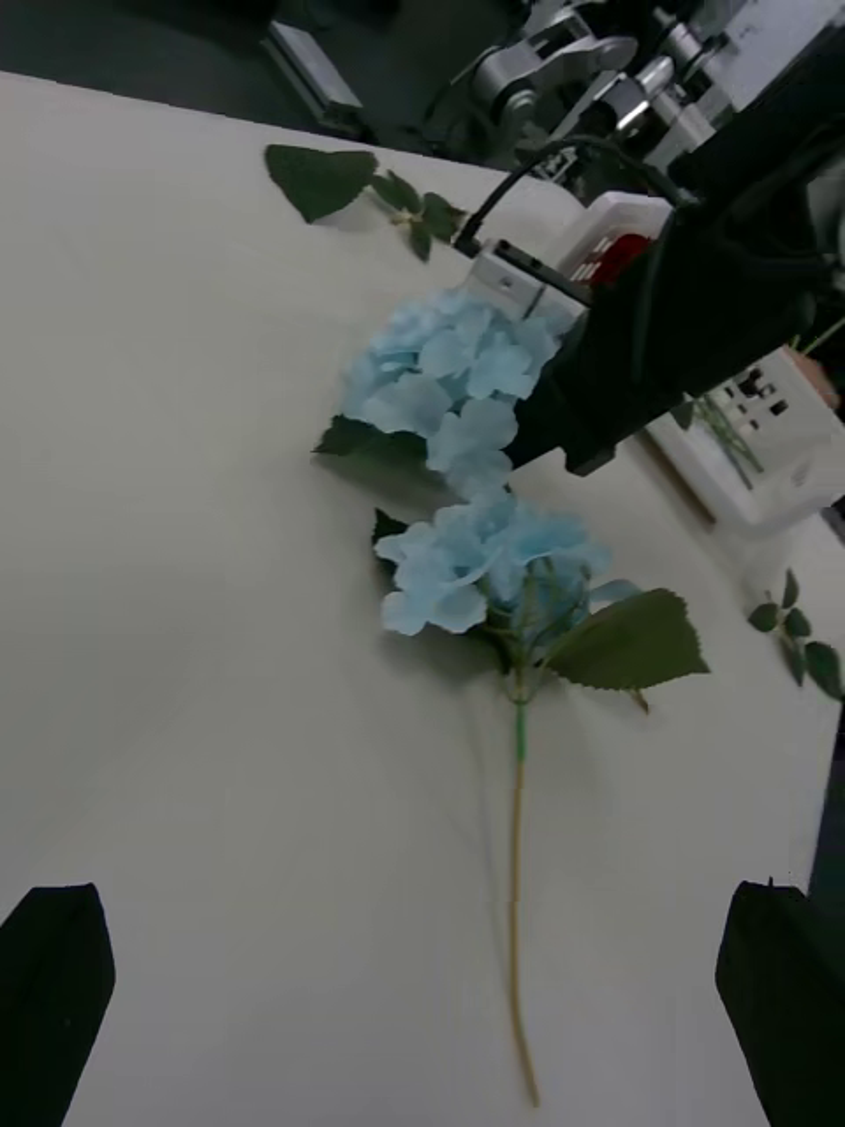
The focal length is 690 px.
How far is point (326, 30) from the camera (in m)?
2.86
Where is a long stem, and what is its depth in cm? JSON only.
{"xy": [523, 1050], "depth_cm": 29.4}
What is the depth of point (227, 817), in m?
0.27
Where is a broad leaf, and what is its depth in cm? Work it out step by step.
Pixel: (315, 185)
Edge pixels: (275, 182), (362, 189)
Apparent size = sqrt((362 - 275)^2 + (189 - 182)^2) = 87 px
Actual size: about 6.7 cm
Depth = focal length * actual size / apparent size = 690 * 6.7 / 87 = 53.1 cm
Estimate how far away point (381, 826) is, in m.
0.31
